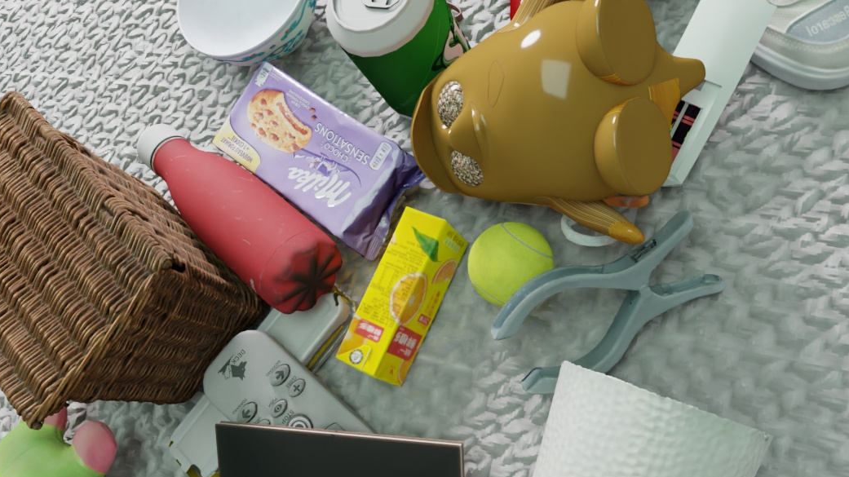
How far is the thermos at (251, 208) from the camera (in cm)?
65.0
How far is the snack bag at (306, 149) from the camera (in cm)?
67.0
